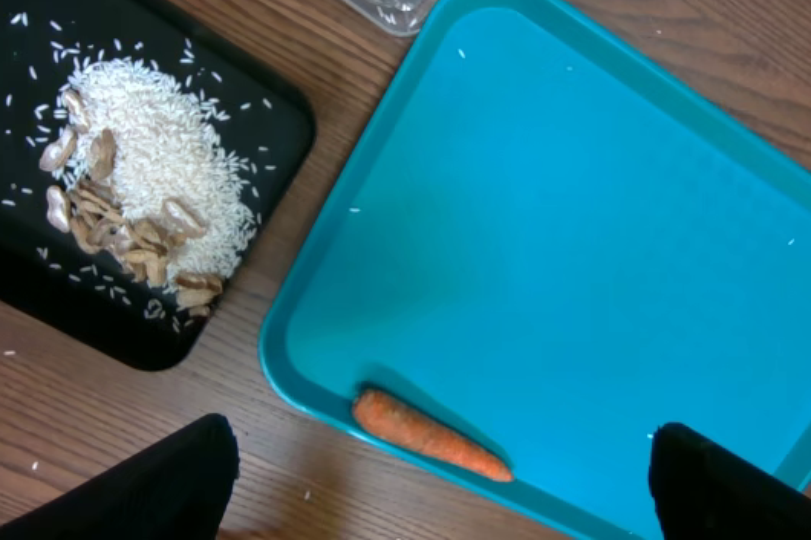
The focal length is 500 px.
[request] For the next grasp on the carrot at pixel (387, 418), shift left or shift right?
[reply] left
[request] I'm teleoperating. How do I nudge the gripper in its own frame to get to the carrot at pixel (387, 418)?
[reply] 36 millimeters left / 153 millimeters down / 170 millimeters forward
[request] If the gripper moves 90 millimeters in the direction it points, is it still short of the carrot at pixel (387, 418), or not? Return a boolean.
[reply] true
